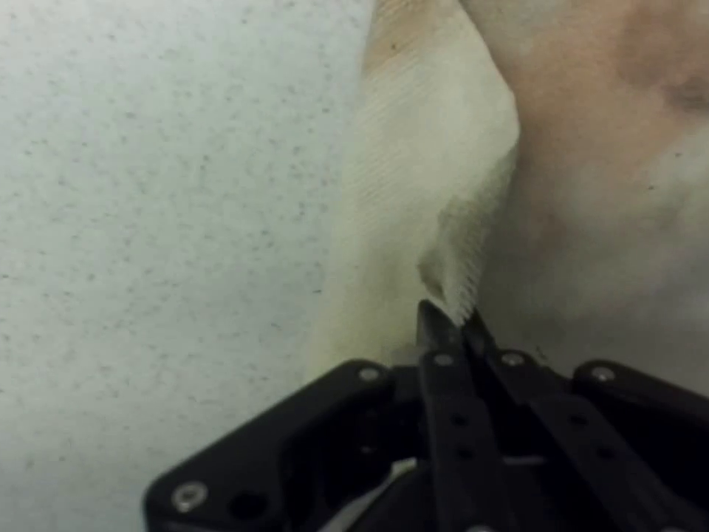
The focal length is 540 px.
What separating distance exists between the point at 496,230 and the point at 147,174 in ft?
0.409

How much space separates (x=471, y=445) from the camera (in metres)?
0.092

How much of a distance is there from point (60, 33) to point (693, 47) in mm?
198

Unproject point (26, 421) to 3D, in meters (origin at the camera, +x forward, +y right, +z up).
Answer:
(0.230, -0.141, -0.067)

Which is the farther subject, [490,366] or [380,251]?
[380,251]

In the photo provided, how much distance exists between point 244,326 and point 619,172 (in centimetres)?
14.1

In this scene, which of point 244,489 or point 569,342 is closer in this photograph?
point 244,489

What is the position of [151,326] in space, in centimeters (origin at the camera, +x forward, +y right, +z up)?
(21.5, -8.1, -2.4)

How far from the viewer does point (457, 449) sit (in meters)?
0.091

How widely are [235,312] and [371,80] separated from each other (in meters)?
0.103

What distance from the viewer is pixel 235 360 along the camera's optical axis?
0.715 feet

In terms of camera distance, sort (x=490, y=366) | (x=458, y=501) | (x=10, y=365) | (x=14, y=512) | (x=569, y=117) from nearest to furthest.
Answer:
(x=458, y=501)
(x=490, y=366)
(x=569, y=117)
(x=10, y=365)
(x=14, y=512)

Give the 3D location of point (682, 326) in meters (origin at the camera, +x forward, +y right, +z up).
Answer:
(0.174, 0.104, -0.019)

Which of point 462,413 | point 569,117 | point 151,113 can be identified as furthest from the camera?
point 151,113

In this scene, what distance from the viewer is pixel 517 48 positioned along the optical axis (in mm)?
156

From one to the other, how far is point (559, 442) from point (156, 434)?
18.7 centimetres

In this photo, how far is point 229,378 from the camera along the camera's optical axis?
0.220m

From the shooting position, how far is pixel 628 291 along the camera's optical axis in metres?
0.170

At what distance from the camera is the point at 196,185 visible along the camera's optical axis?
0.196 meters

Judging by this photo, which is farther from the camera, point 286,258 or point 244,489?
point 286,258

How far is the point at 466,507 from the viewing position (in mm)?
75

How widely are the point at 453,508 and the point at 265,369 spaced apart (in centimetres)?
15.2

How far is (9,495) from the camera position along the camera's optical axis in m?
0.242
